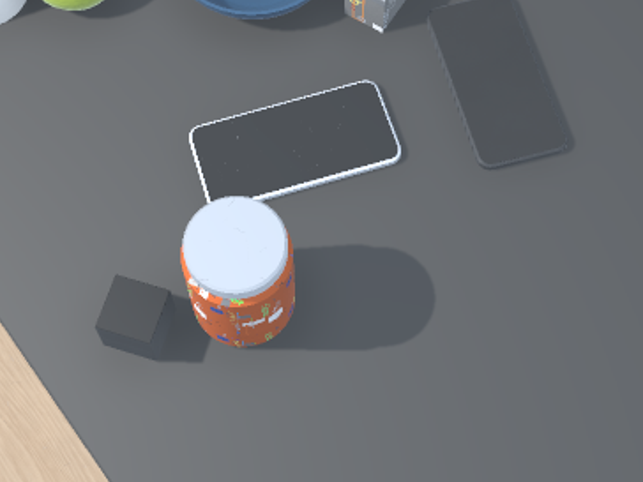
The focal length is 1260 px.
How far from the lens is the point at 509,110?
39.69 inches

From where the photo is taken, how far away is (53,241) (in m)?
0.973

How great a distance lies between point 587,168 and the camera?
99.8cm

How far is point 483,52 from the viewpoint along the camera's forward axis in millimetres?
1028

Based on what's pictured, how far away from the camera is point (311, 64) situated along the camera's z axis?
1033 mm

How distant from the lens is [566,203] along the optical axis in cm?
98.6

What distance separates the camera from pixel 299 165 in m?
0.989
